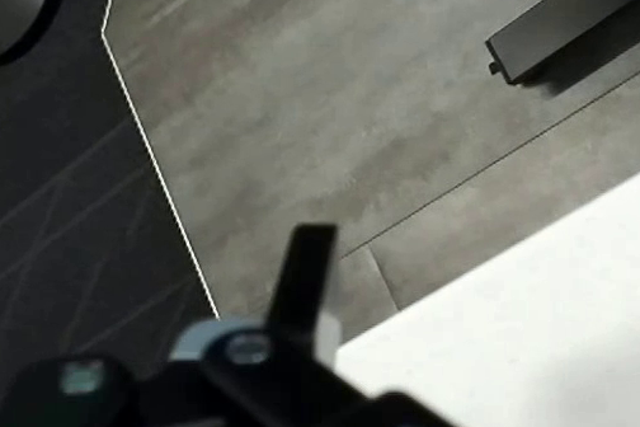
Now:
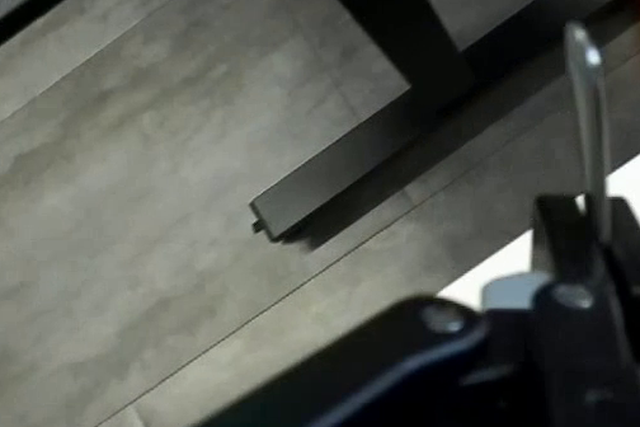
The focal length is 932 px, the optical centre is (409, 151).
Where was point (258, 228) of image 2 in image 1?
[495, 69]
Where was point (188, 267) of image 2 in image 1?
[421, 109]
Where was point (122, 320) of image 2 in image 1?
[356, 161]
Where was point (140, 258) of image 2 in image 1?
[374, 98]
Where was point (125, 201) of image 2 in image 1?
[359, 37]
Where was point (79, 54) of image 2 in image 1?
out of view
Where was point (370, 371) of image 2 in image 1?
on the gripper
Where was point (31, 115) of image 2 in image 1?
out of view
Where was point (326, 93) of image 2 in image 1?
out of view
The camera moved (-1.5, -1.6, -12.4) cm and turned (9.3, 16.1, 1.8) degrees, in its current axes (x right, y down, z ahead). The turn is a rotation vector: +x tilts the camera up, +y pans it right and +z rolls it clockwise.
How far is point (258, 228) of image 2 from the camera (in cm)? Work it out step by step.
Same point in image 1: (495, 69)
Lens distortion: small
Corrected for the turn = (495, 69) rotated by (-9.3, -16.1, -1.8) degrees = (230, 223)
Parallax in x = 230 - 258 = -28 px
Pixels from centre = 230 - 409 = -179 px
Depth = (focal length * move right - pixels from centre * move ahead) / parallax = (932 * (-1.5) - (-179) * (-12.4)) / (-28) = (-1398 - 2219.6) / (-28) = -3617.6 / (-28) = 129.2 cm
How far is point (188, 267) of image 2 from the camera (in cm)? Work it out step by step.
Same point in image 1: (421, 109)
Lens distortion: small
Corrected for the turn = (421, 109) rotated by (-9.3, -16.1, -1.8) degrees = (153, 267)
Parallax in x = 153 - 188 = -35 px
Pixels from centre = 153 - 409 = -256 px
Depth = (focal length * move right - pixels from centre * move ahead) / parallax = (932 * (-1.5) - (-256) * (-12.4)) / (-35) = (-1398 - 3174.4) / (-35) = -4572.4 / (-35) = 130.6 cm
